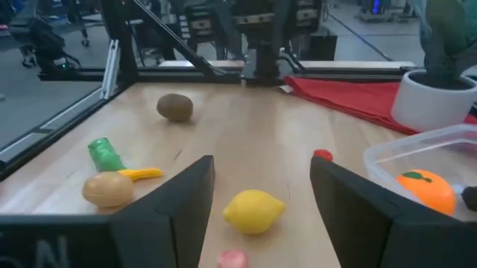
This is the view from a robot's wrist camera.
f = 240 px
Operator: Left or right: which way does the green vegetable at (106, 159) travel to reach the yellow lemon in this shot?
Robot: Right.
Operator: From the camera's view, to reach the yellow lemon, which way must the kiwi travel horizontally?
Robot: Right.
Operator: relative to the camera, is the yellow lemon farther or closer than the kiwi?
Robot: Closer.
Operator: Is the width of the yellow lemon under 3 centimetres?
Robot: Nope.
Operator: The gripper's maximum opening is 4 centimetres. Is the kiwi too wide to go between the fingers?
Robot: Yep.
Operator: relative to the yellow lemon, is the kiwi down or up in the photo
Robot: Up.
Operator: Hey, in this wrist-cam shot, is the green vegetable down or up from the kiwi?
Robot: Down.
